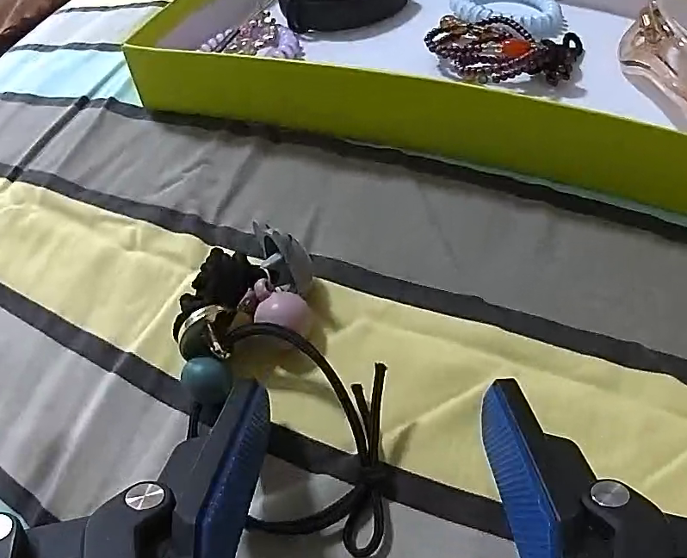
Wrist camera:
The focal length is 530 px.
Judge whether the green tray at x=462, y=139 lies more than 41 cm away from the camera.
no
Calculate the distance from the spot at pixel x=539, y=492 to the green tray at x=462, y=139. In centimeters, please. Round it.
The distance is about 12 cm.
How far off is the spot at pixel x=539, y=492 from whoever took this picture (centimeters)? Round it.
It's roughly 8 cm from the lens.
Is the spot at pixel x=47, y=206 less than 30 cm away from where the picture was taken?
yes
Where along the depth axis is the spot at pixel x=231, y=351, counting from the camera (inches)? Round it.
It's roughly 5 in from the lens.
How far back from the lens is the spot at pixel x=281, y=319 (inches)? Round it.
Maybe 5 in.
